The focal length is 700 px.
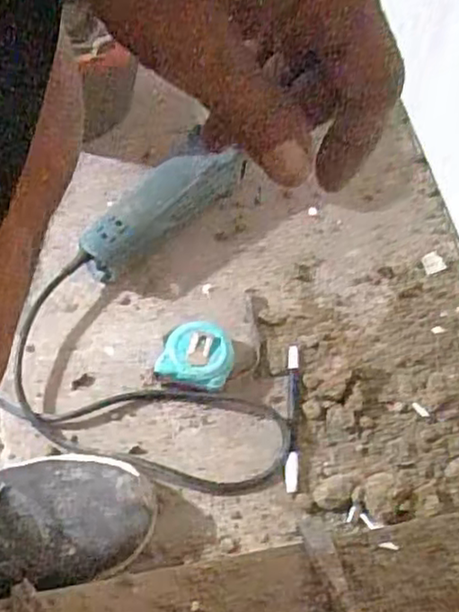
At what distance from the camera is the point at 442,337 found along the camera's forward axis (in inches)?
28.17

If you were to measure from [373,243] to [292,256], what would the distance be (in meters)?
0.09

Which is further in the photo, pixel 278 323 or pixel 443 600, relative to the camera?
pixel 278 323

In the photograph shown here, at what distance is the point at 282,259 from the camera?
749 mm

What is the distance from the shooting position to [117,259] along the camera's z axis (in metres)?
0.70

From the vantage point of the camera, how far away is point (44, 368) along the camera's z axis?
667 millimetres

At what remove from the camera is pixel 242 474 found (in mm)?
624

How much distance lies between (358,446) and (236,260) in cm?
23.1

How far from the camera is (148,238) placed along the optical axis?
0.71 m

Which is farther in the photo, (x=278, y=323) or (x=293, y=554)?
(x=278, y=323)

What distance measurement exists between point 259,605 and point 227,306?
31.2 centimetres

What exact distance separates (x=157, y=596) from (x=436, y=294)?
0.43m

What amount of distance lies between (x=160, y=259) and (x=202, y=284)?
1.99 inches

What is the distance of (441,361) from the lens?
0.70m

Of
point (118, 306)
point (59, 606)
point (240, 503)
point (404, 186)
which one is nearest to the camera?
point (59, 606)

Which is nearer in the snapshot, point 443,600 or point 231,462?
point 443,600

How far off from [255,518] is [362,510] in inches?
3.69

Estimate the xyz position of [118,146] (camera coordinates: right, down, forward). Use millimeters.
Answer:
(-124, -177, 784)

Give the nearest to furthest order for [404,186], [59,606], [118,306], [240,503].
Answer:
[59,606], [240,503], [118,306], [404,186]

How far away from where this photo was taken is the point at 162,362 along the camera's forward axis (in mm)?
651

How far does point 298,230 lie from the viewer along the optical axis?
76.8cm

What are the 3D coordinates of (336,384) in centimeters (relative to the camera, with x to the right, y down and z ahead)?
(10.2, 7.5, 66.9)

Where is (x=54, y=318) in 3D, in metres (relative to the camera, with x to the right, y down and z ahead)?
(-0.175, 0.012, 0.690)
